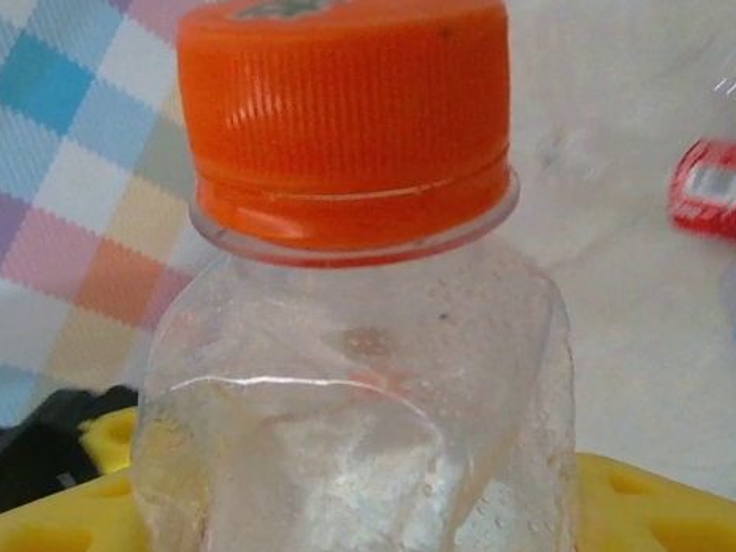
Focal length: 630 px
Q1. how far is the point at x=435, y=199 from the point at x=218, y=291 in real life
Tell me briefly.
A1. Somewhere around 3.4 cm.

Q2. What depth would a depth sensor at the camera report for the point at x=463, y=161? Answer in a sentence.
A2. It's 7.6 cm away.

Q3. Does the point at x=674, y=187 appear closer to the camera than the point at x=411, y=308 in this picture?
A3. No

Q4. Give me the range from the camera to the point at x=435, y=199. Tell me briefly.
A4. 7.6 cm or so.

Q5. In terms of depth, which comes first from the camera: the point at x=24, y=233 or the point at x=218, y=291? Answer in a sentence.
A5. The closer one is the point at x=218, y=291.

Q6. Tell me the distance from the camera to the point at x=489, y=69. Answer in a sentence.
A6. I'd say 7.6 cm.

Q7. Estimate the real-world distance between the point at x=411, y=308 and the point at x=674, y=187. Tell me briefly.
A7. Somewhere around 35.6 cm.

